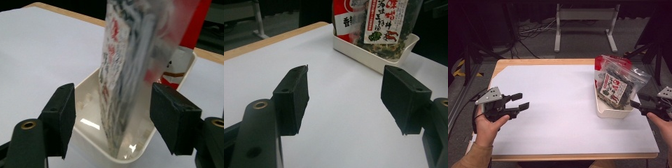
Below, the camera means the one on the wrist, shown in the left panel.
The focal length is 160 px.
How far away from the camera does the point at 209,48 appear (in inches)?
64.39

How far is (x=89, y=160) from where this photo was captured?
0.235 meters

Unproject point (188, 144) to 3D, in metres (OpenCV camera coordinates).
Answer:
(0.035, 0.028, 0.075)

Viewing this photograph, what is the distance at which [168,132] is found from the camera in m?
0.081

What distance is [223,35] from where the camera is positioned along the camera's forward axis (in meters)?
1.794

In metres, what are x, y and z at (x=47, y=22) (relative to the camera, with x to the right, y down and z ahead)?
(-0.225, -0.214, 0.534)

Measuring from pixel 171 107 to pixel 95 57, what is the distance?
351 mm

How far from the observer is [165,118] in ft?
0.274

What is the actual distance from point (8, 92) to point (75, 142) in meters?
0.198

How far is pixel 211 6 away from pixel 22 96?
5.541 ft

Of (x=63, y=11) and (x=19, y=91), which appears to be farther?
(x=63, y=11)

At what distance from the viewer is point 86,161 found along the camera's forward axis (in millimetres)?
234

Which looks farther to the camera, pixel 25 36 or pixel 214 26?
pixel 214 26

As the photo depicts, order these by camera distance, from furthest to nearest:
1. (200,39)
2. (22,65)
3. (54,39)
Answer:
(200,39) > (54,39) > (22,65)

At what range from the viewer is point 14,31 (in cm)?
48.4

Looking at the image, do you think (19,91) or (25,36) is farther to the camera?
(25,36)

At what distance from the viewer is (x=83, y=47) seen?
0.442m

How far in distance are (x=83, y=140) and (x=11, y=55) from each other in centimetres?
34.7

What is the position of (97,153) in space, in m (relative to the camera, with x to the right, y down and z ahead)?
(-0.017, 0.082, 0.186)

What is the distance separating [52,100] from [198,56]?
0.466 m

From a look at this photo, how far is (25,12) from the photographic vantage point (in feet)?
1.924

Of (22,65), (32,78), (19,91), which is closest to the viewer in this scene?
(19,91)

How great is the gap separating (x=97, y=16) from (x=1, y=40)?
1402 mm
